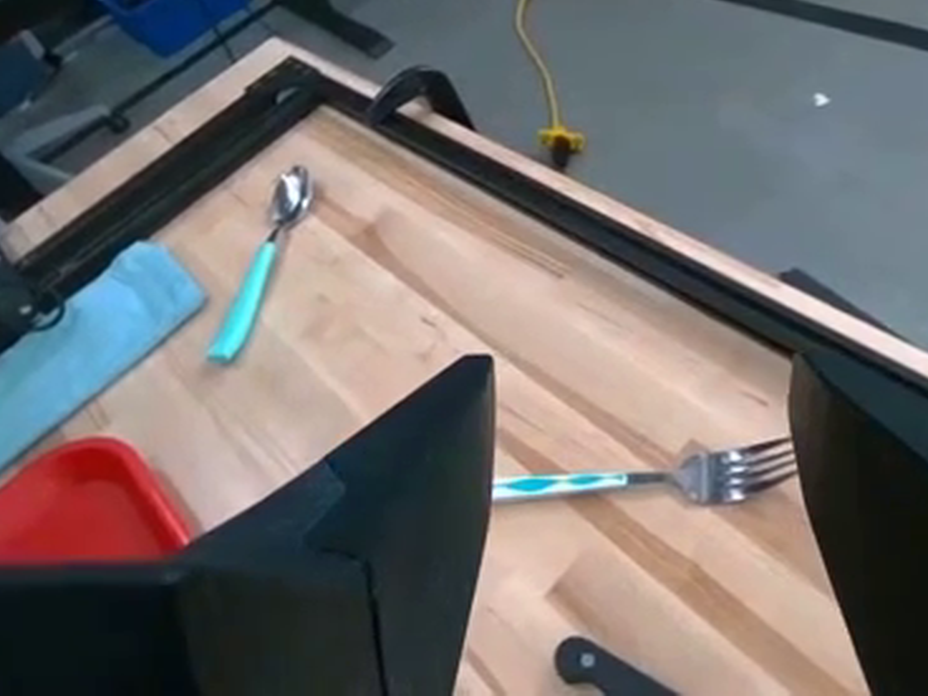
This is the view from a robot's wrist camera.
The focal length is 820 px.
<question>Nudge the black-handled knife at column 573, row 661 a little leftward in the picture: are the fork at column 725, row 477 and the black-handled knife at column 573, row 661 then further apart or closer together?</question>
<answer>further apart</answer>
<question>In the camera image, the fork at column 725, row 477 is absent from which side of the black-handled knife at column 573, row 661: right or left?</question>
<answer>left</answer>
